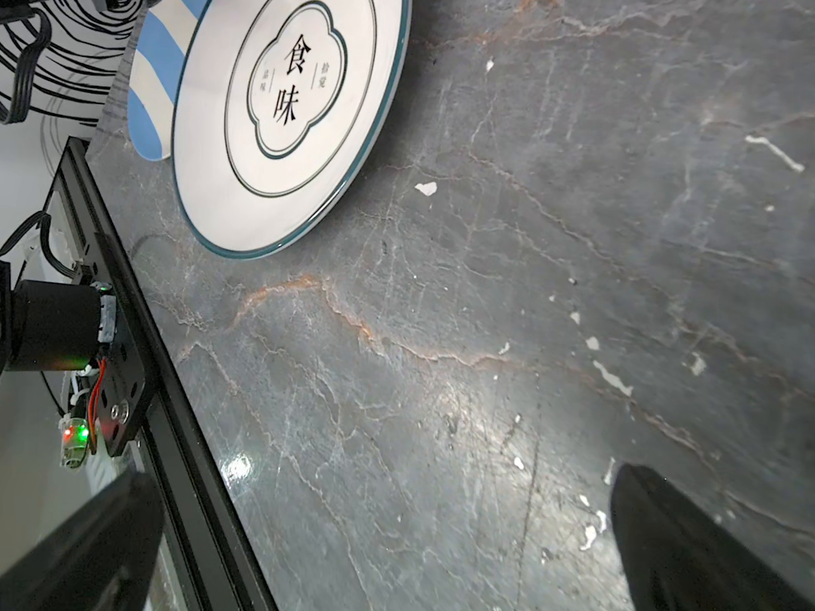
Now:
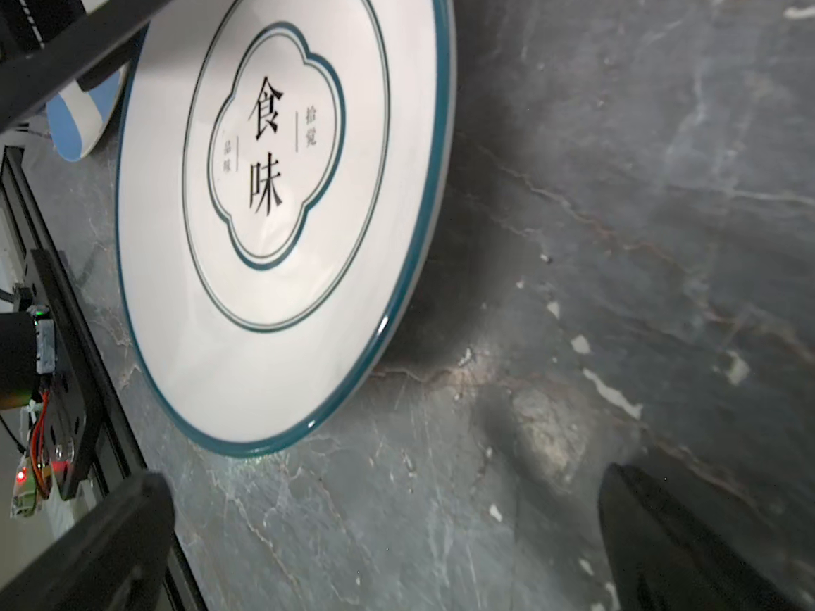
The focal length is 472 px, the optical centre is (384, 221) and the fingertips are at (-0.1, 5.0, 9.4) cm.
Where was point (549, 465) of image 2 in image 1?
[562, 428]
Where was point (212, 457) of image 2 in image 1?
[269, 421]
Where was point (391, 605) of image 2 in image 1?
[426, 536]
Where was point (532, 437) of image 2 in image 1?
[551, 407]
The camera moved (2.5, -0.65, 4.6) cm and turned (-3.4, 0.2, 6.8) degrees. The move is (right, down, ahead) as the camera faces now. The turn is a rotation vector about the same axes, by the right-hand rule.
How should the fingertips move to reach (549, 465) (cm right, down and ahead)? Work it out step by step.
Match in image 1: (562, 428)
Lens distortion: small
With the camera's turn undone = (562, 428) rotated by (3.4, -0.2, -6.8) degrees = (577, 374)
Parallax in y = 374 − 465 = -91 px
Pixels from centre = 374 − 221 = 153 px
Depth = (focal length × move down − pixels from centre × move ahead) / parallax = (472 × (-0.65) − 153 × 4.6) / (-91) = (-306.8 − 703.8) / (-91) = -1010.6 / (-91) = 11.1 cm
Right of the camera ≈ 3.9 cm
Down from the camera ≈ 5.4 cm
Offset = (right, down, depth) − fingertips = (3.9, 5.4, 11.1) − (-0.1, 5.0, 9.4) = (4.0, 0.4, 1.7) cm
Is that point where the fingertips would close? maybe
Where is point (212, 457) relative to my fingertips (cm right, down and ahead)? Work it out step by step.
Match in image 1: (269, 421)
Lens distortion: small
With the camera's turn undone = (269, 421) rotated by (3.4, -0.2, -6.8) degrees = (292, 401)
Parallax in x = 292 − 212 = 80 px
Pixels from centre = 292 − 384 = -92 px
Depth = (focal length × move right − pixels from centre × move ahead) / parallax = (472 × 2.5 − (-92) × 4.6) / 80 = (1180 − (-423.2)) / 80 = 1603.2 / 80 = 20.0 cm
Right of the camera ≈ -7.3 cm
Down from the camera ≈ 9.4 cm
Offset = (right, down, depth) − fingertips = (-7.3, 9.4, 20.0) − (-0.1, 5.0, 9.4) = (-7.2, 4.4, 10.6) cm
Is that point where the fingertips would close? no
